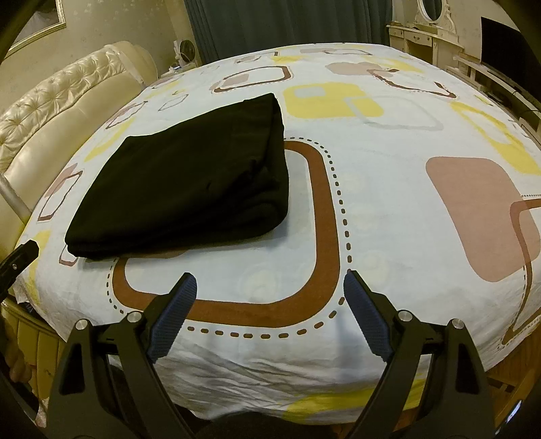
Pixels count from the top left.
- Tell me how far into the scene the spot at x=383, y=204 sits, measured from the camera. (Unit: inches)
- 7.1 inches.
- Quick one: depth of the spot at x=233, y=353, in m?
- 0.125 meters.
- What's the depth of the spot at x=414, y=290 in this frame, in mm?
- 125 millimeters.
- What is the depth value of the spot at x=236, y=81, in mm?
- 558 millimeters.
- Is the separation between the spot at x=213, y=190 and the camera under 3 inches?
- Nope.
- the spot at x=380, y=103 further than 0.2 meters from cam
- Yep.
